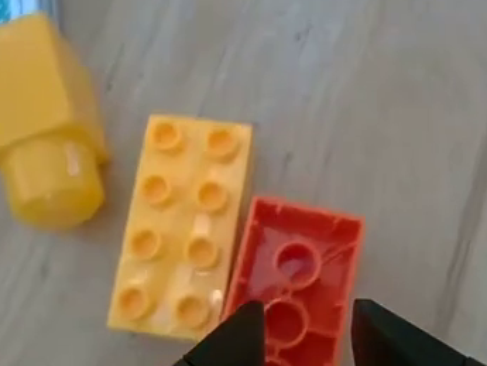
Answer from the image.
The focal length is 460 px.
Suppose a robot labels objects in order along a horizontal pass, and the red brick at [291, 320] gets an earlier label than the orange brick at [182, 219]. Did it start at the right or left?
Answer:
Right
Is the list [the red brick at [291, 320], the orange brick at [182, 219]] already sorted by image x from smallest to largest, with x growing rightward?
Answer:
No
